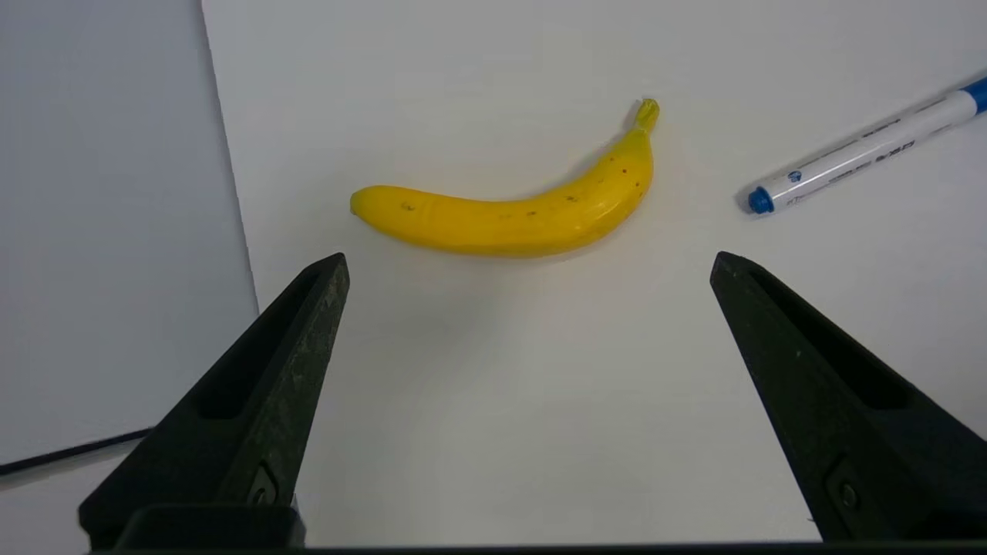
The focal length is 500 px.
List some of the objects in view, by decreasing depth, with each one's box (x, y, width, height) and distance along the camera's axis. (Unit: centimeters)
- yellow banana: [351, 99, 308, 158]; 26.9 cm
- white blue marker: [748, 79, 239, 135]; 24.7 cm

